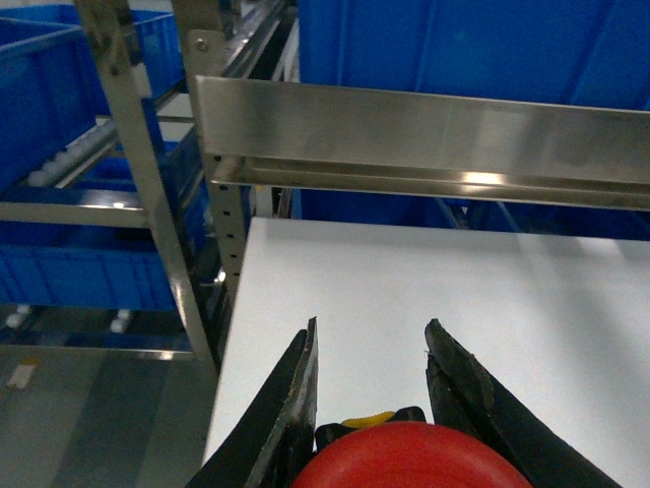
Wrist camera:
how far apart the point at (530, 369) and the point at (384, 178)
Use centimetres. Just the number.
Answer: 22.3
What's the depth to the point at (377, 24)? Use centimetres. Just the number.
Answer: 33.1
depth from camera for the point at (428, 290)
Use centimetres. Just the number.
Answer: 43.1
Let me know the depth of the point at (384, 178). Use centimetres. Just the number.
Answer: 38.9
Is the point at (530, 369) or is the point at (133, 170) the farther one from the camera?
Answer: point at (133, 170)
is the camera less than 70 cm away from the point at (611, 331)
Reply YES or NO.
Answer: YES
